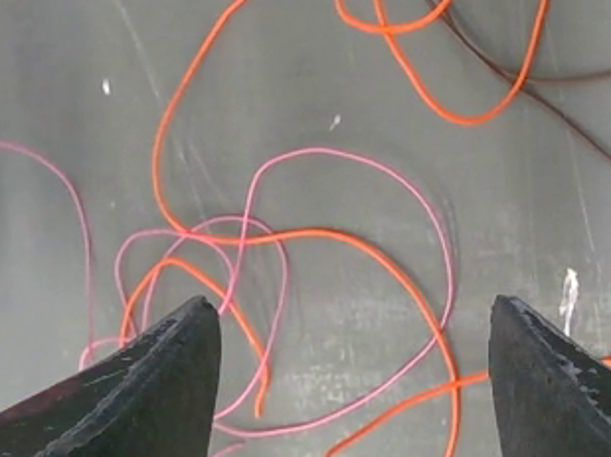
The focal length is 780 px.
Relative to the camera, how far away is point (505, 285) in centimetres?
27.5

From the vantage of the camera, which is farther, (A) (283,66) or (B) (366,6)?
(A) (283,66)

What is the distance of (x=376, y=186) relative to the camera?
11.56 inches

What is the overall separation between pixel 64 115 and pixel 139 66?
0.161 feet

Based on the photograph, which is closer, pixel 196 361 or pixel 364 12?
pixel 196 361

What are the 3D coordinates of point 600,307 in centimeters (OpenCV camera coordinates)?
(10.2, 2.7, 26.0)

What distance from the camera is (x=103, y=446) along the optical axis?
0.09 m

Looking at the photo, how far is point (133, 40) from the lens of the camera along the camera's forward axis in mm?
338

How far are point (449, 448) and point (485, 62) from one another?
0.14 m

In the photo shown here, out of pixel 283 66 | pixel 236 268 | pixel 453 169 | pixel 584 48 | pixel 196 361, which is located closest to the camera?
pixel 196 361

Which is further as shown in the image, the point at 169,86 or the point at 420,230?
the point at 169,86

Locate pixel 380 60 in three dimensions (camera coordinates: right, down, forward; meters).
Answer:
(0.028, -0.063, 0.285)

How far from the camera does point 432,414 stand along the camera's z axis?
29.7cm

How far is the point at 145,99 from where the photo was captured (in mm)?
339

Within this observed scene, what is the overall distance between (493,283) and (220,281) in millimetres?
118

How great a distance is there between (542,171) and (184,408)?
0.592 ft

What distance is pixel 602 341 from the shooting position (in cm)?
26.2

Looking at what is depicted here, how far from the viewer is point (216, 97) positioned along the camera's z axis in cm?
32.2

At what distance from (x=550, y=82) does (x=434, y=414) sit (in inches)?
5.19

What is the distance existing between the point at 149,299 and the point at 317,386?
0.09 metres

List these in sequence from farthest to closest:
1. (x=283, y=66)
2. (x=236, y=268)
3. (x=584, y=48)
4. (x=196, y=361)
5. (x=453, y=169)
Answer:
(x=236, y=268)
(x=283, y=66)
(x=453, y=169)
(x=584, y=48)
(x=196, y=361)

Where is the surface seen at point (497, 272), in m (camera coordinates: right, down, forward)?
(0.070, 0.016, 0.276)

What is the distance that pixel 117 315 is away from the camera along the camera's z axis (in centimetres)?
36.5
